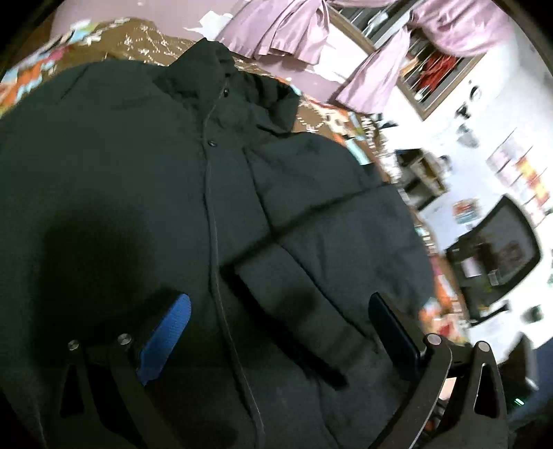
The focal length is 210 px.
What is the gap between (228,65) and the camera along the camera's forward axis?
0.803 ft

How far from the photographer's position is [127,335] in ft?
0.204

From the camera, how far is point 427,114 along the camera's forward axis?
4.201ft

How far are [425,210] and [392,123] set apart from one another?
1286mm

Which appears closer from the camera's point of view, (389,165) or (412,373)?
(412,373)

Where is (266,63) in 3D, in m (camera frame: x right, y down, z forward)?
(-0.057, -0.834, 0.794)

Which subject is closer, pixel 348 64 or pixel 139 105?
pixel 139 105

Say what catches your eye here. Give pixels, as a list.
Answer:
- large black jacket [145, 180]
- dark chair [497, 252]

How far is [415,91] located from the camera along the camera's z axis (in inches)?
43.91

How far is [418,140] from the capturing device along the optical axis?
112.8 centimetres

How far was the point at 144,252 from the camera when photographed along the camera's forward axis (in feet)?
0.390

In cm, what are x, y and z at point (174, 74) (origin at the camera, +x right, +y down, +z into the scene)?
(-13.2, -20.2, 18.9)

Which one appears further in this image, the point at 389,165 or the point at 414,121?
the point at 414,121

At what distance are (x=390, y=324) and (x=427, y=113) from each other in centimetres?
202.5

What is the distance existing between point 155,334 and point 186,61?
0.964 ft

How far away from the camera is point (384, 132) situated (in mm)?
1211

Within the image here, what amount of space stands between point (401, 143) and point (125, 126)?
4.895 ft

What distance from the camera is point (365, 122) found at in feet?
3.443
